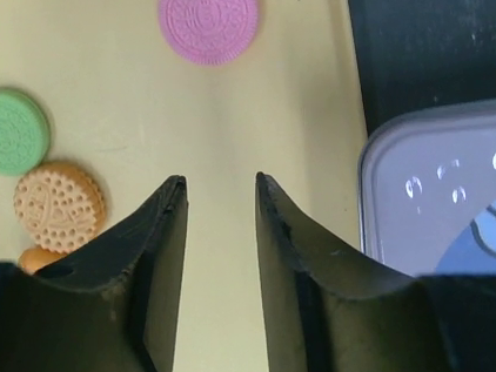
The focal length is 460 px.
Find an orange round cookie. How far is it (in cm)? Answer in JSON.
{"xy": [60, 208], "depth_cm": 22.6}
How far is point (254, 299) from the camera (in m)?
0.23
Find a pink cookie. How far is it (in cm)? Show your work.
Position in the image: (206, 4)
Edges: (159, 12), (257, 12)
Apparent span = 257 - 159 = 98 px
Physical span ≈ 4.2 cm
Distance from the camera = focal length × physical span / apparent span = 460 × 4.2 / 98 = 19.7 cm
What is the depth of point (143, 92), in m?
0.21
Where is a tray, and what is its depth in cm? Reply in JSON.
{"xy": [54, 21], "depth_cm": 21.0}
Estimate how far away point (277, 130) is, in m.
0.21
